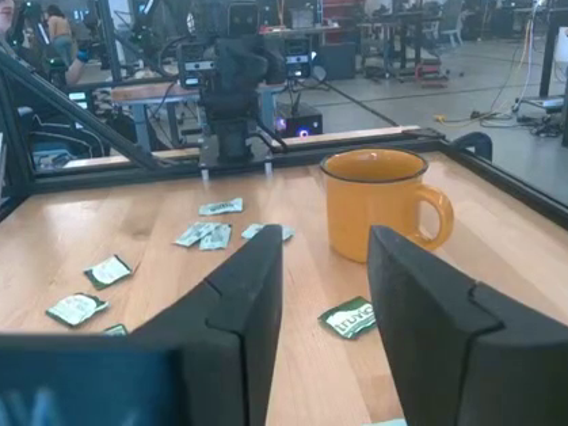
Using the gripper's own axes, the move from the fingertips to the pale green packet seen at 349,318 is 4.5 centimeters right, 18.4 centimeters down and 21.3 centimeters forward.
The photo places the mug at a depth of 41.9 centimeters.
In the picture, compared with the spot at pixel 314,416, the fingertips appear higher.
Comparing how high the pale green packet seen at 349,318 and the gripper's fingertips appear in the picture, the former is lower.
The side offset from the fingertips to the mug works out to 7.7 centimeters right.
